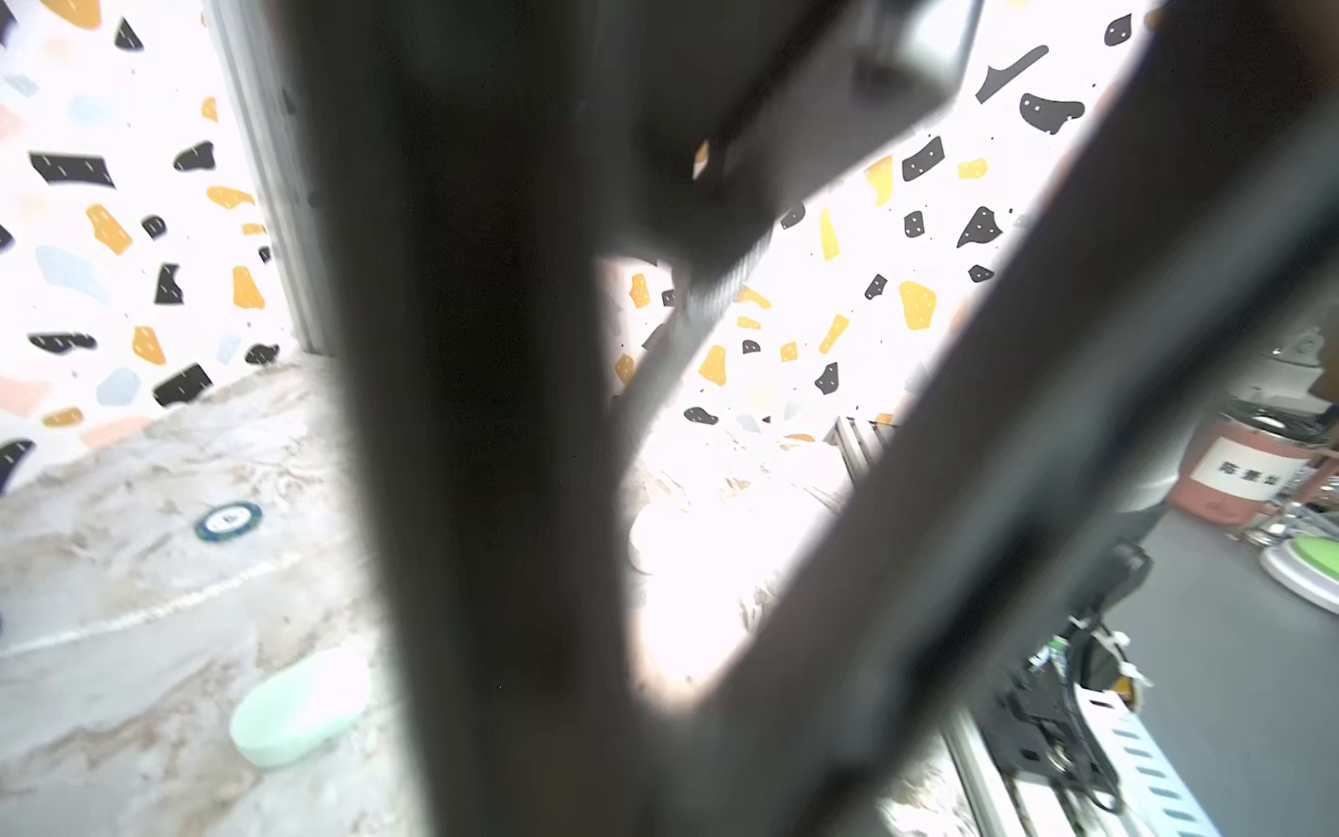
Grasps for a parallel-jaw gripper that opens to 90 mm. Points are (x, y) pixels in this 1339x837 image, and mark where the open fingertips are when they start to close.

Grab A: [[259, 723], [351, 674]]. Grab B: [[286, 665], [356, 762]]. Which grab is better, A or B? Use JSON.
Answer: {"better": "B", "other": "too_narrow"}

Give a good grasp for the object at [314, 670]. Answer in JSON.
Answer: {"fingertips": [[213, 788], [395, 663]]}

